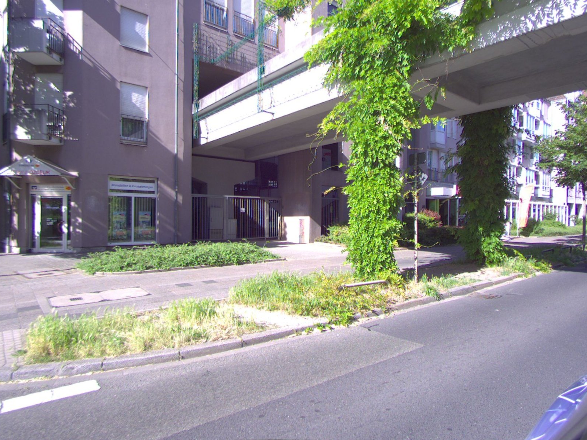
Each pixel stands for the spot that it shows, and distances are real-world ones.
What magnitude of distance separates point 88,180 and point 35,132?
218cm

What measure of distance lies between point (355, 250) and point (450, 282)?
2.52 metres

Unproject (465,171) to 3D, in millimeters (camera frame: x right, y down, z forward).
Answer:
(5398, -1478, 11692)

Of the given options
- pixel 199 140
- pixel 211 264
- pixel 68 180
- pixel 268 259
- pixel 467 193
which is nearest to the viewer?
pixel 211 264

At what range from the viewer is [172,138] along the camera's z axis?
1500 cm

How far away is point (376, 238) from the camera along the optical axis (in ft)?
25.1

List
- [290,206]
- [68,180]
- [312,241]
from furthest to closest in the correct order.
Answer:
1. [290,206]
2. [312,241]
3. [68,180]

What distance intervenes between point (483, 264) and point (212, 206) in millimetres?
12107

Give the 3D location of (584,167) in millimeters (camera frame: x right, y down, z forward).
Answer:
(12966, -2274, 16768)

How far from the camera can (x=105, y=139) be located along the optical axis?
13.3 m

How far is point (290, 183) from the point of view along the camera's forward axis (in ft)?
61.1

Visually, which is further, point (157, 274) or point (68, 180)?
point (68, 180)

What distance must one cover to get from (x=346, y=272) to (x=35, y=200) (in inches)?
588

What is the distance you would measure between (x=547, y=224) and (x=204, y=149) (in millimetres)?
28230

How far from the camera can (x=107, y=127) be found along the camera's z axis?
527 inches

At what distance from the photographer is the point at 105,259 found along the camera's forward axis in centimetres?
911

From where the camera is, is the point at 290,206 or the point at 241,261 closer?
the point at 241,261

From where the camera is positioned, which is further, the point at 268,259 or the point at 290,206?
the point at 290,206

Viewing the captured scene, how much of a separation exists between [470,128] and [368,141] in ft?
18.7

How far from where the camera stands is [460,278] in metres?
8.79

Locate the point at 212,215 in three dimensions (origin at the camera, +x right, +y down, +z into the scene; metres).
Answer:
(-4.06, -0.24, 18.16)

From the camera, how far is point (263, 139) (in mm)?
17646

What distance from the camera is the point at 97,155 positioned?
518 inches
